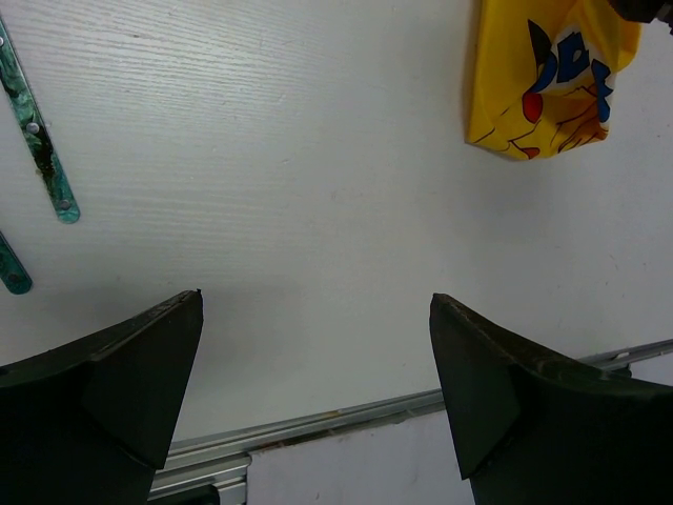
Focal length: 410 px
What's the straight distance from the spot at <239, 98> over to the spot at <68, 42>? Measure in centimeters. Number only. 10
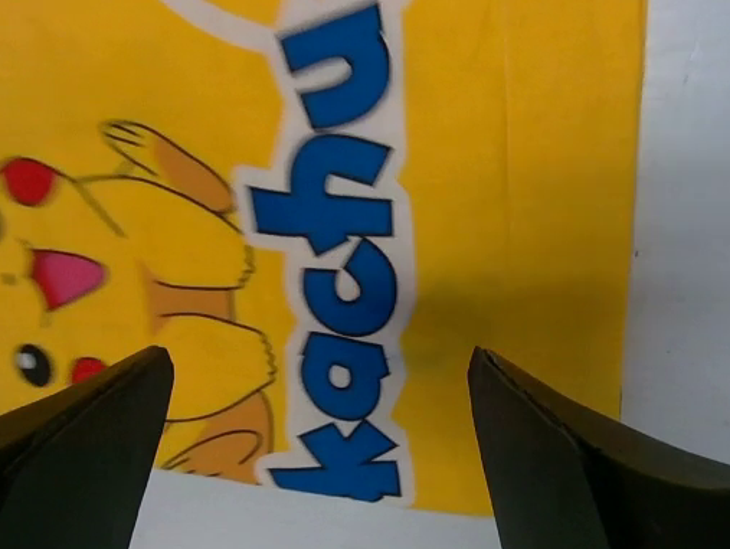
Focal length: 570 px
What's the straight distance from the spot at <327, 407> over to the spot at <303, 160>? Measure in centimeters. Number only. 12
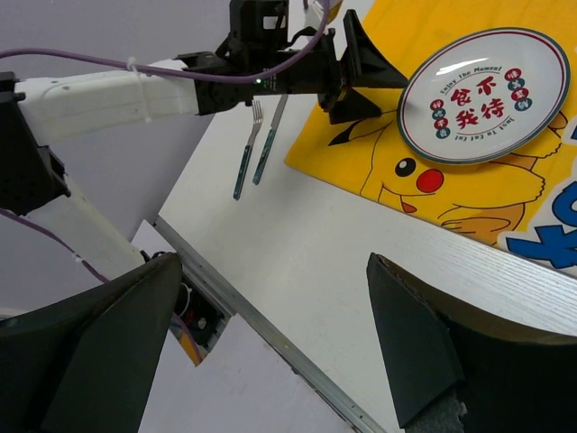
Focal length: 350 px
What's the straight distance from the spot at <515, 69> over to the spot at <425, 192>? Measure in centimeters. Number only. 19
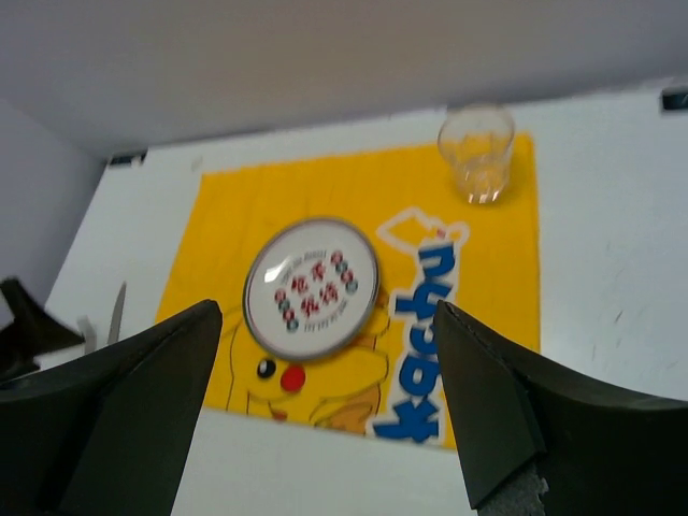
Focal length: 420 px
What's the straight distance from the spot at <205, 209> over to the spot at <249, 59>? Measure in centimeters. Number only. 25
